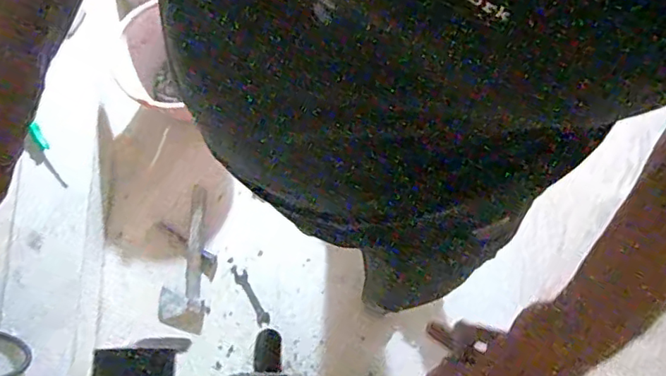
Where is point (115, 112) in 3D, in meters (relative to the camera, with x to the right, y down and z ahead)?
(-0.557, -0.194, 1.429)

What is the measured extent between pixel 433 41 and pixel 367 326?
103.6 cm

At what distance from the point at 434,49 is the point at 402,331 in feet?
3.300

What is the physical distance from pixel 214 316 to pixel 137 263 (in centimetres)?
23.5

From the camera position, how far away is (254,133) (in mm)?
443

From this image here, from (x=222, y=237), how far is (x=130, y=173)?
0.965 feet

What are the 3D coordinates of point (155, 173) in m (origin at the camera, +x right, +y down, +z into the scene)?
(-0.462, -0.038, 1.454)

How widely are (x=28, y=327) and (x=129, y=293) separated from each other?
0.734 ft

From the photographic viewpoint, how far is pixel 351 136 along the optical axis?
442 millimetres

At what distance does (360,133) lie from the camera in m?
0.441

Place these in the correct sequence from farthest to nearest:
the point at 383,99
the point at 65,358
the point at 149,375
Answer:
the point at 65,358 > the point at 383,99 > the point at 149,375

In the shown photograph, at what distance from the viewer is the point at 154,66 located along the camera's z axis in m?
1.427

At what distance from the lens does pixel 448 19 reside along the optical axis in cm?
39.0

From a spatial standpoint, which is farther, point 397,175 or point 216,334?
point 216,334

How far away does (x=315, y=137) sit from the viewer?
445mm

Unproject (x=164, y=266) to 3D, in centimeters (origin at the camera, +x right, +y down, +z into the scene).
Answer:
(-41.8, 19.3, 138.3)

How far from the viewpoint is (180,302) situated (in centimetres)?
135.8

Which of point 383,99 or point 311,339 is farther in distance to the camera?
point 311,339

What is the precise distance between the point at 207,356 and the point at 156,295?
195mm

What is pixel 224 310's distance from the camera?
4.457 ft

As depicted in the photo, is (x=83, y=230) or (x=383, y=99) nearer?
(x=383, y=99)

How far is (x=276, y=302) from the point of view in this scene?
53.65 inches

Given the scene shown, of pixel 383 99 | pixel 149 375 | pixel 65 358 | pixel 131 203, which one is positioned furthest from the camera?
pixel 131 203
